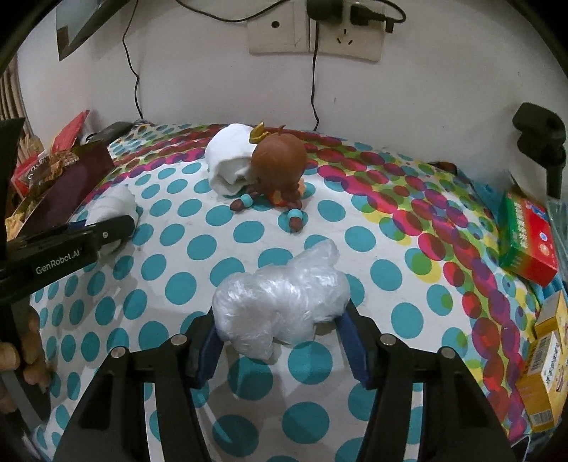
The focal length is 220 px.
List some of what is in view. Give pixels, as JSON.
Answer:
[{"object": "yellow carton", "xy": [548, 359]}, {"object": "green-and-red carton", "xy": [528, 241]}]

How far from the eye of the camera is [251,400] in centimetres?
9.0

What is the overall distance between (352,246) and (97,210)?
20.5 cm

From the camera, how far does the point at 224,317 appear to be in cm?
8.3

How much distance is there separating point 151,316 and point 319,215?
0.144 m

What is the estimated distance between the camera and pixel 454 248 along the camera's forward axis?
14.5 cm

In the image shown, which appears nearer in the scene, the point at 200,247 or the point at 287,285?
the point at 287,285

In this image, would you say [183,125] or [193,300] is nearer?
[193,300]

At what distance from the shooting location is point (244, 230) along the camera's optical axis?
163 mm

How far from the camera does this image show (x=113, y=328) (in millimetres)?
110

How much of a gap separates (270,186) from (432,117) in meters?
0.223

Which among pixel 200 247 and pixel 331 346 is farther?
pixel 200 247

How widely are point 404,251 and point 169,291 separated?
170mm

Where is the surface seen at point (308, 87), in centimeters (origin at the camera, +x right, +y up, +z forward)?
(3.2, 19.7, 22.8)

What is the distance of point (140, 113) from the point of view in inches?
13.78

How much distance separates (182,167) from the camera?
23.0cm

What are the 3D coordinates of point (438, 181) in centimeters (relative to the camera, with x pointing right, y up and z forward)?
(18.5, 7.1, 20.5)

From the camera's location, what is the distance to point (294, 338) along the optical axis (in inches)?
3.60
